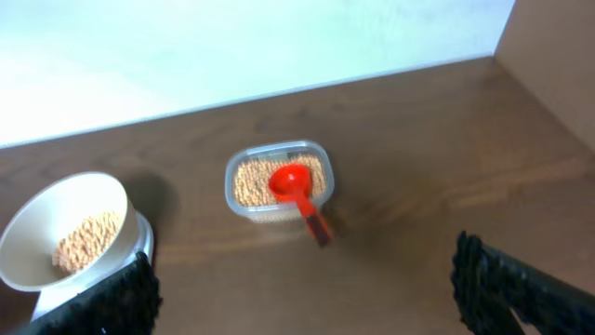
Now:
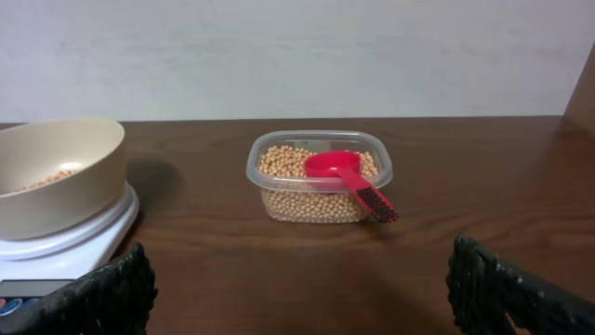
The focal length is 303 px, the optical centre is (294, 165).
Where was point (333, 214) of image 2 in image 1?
[296, 216]
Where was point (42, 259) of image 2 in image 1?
hidden
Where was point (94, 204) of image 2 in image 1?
[125, 253]
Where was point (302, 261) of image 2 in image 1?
[279, 254]
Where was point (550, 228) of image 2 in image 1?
[451, 195]
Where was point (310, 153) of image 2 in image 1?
[272, 163]
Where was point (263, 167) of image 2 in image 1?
[238, 190]
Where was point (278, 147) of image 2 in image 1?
[245, 163]
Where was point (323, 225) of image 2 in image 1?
[290, 220]
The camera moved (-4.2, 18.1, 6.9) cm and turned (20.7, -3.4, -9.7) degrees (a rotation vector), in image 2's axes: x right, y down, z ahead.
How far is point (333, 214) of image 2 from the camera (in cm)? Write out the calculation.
In image 1: (296, 216)
Lens distortion: small
With the camera's turn undone = (296, 216) rotated by (-20.7, 3.4, 9.7) degrees = (296, 343)
Disparity in y = 343 - 214 = 129 px
Pixels from centre = 343 - 165 = 178 px
Depth = (focal length · move down - pixels from centre · move ahead) / disparity = (303 · 18.1 - 178 · 6.9) / 129 = (5484.3 - 1228.2) / 129 = 4256.1 / 129 = 33.0 cm
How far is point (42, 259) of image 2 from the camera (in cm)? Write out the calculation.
In image 1: hidden, so can't triangulate
Depth by eye ≈ 27.8 cm
